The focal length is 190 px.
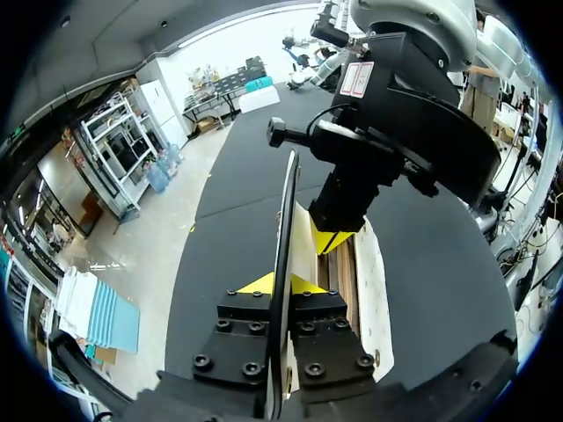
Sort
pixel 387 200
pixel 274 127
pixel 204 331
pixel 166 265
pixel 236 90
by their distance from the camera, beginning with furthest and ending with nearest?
pixel 236 90 → pixel 166 265 → pixel 387 200 → pixel 204 331 → pixel 274 127

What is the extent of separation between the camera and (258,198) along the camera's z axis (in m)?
0.498

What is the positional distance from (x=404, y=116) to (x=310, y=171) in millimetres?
460

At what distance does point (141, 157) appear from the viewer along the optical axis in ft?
9.207

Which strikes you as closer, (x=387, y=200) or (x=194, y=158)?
(x=387, y=200)

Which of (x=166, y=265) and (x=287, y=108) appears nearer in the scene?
(x=287, y=108)

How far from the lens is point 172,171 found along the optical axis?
9.899 ft

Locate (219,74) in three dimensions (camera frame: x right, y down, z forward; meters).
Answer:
(-1.703, -3.724, 3.942)

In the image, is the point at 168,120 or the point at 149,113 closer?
the point at 149,113

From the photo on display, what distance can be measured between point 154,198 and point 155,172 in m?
0.441

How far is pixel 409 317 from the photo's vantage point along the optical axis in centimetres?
20.0

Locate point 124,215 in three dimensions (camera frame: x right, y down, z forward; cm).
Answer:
(-288.2, 12.2, 252.6)

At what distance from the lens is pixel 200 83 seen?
401.7 centimetres

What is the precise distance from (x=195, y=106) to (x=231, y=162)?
15.733 ft

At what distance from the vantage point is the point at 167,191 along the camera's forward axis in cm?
267.3

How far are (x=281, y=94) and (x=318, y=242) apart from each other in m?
1.721

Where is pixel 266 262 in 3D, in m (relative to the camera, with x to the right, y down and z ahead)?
(-0.028, 0.104, 0.352)

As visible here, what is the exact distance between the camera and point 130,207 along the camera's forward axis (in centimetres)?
255.4

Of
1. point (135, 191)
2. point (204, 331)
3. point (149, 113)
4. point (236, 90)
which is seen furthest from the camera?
point (236, 90)

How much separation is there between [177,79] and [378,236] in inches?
235.53

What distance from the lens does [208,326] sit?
280 mm

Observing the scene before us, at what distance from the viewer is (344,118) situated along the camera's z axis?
10.5 centimetres

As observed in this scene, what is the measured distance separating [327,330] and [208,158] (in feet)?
11.158
